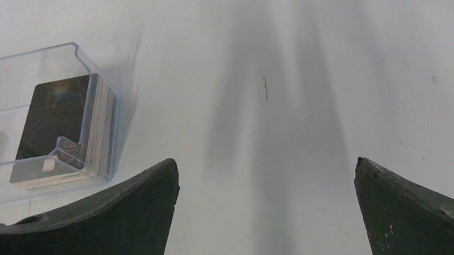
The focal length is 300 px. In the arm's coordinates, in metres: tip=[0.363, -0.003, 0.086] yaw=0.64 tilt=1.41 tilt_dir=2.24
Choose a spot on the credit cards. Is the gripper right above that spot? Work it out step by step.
Credit cards: pixel (59, 111)
Where the gripper would land: (278, 207)
Gap right in the picture ≈ -0.171 m
Gap up in the picture ≈ 0.070 m
Picture right, in the arm's axes = (cos(yaw), sin(yaw)) = (cos(0.64), sin(0.64)) = (0.802, 0.597)
Picture up, in the arm's axes = (-sin(yaw), cos(yaw)) = (-0.597, 0.802)
Move = gap right · picture right + gap up · picture up = -0.171 · (0.802, 0.597) + 0.070 · (-0.597, 0.802) = (-0.179, -0.046) m
New position = tip + move = (0.363, -0.003) + (-0.179, -0.046) = (0.184, -0.049) m
Distance to move = √((-0.179)² + (-0.046)²) = 0.185 m
Lined up (within 0.02 m)? 0.185 ≥ 0.02, so no
